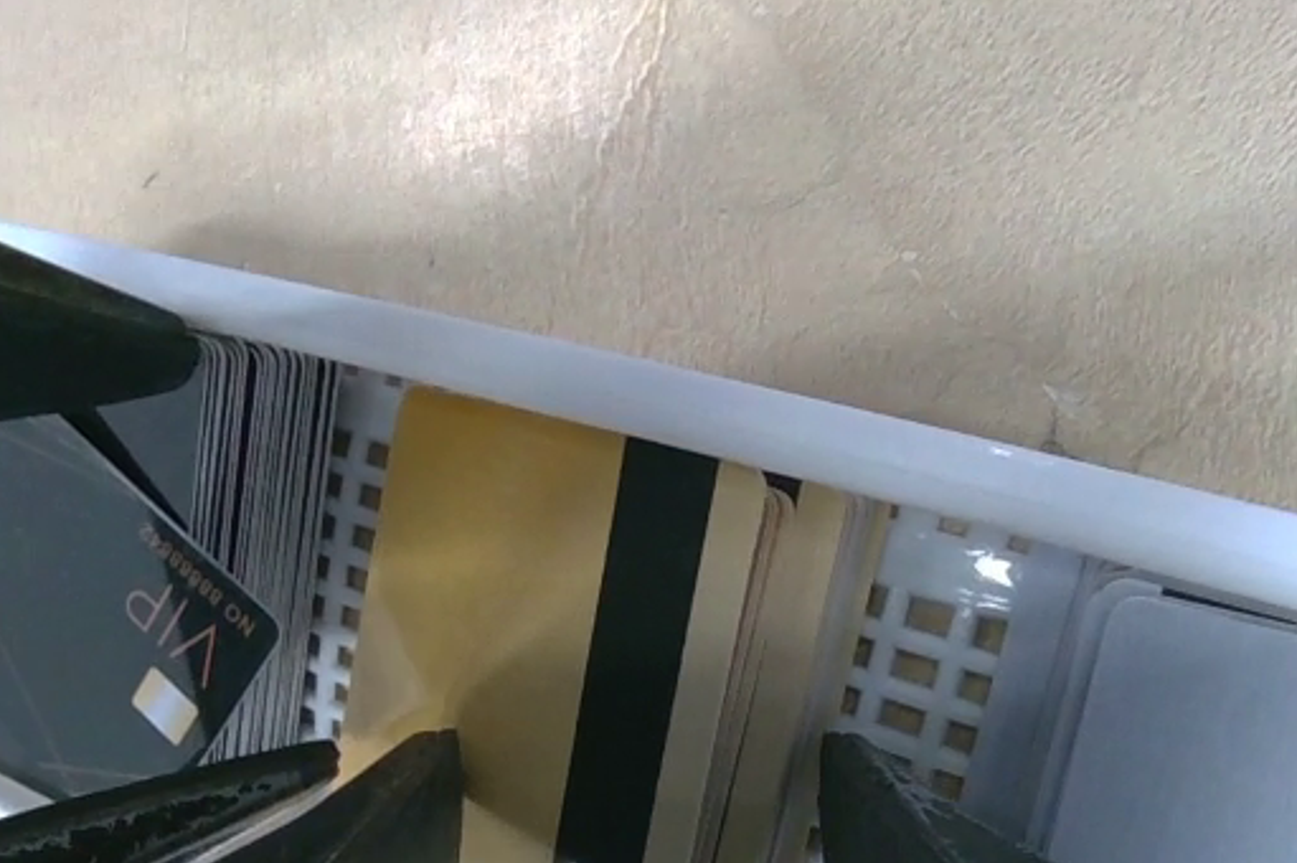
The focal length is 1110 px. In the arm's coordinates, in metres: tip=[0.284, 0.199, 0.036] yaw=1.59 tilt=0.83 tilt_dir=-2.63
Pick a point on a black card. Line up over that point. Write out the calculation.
Black card: pixel (95, 633)
Where the gripper would land: (643, 769)
Error right in the picture ≈ -0.094 m
Error up in the picture ≈ 0.013 m
Picture right, in the arm's axes = (cos(yaw), sin(yaw)) = (cos(1.59), sin(1.59)) = (-0.019, 1.000)
Picture up, in the arm's axes = (-sin(yaw), cos(yaw)) = (-1.000, -0.019)
Move = error right × picture right + error up × picture up = -0.094 × (-0.019, 1.000) + 0.013 × (-1.000, -0.019) = (-0.011, -0.094) m
Target = tip + move = (0.284, 0.199) + (-0.011, -0.094) = (0.273, 0.105) m
Distance to move = √((-0.011)² + (-0.094)²) = 0.095 m
Already lined up (within 0.02 m)? 0.095 ≥ 0.02, so no
